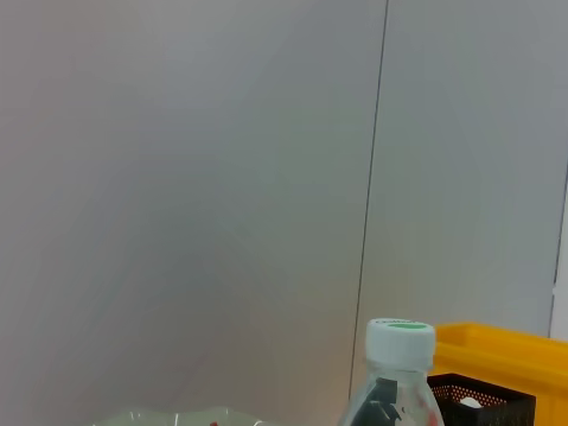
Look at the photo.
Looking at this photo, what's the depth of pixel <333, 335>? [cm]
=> 70.1
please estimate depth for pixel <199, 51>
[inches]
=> 22.6
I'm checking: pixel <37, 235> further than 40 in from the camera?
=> no
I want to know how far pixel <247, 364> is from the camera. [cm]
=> 63.0
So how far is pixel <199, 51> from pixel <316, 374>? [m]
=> 0.319
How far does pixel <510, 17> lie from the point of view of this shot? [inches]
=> 34.2
